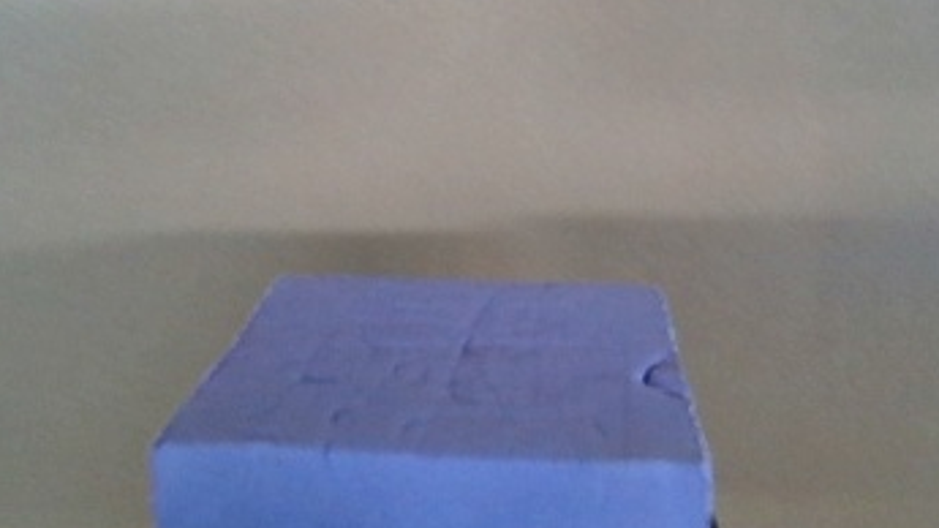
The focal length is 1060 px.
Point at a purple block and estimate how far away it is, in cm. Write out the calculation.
Position in the image: (439, 491)
Endpoints: (159, 525), (709, 525)
Span in the image = 709 - 159 = 550 px
Physical span ~ 5.8 cm
Depth = focal length * physical span / span in the image = 1060 * 5.8 / 550 = 11.2 cm
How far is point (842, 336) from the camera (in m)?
0.23
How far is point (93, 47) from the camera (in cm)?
21.7
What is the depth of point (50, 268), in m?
0.23
